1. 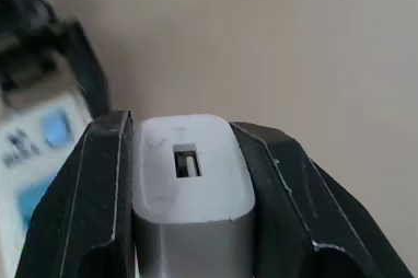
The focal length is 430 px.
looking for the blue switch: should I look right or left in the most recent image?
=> Left.
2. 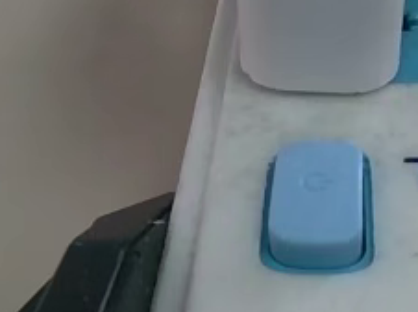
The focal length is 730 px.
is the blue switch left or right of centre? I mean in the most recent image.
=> Right.
